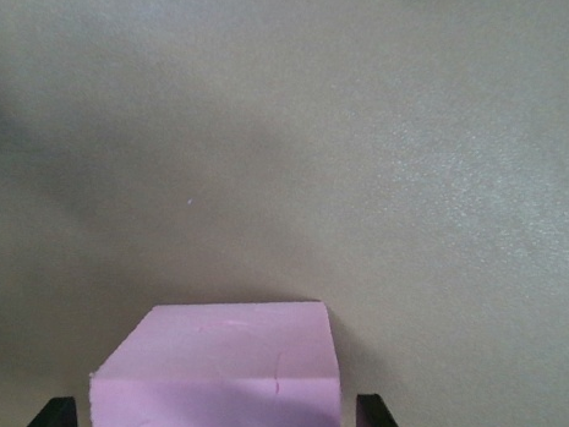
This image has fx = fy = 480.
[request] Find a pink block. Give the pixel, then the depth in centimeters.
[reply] <215, 425>, 11.7 cm
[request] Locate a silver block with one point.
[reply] not in the image
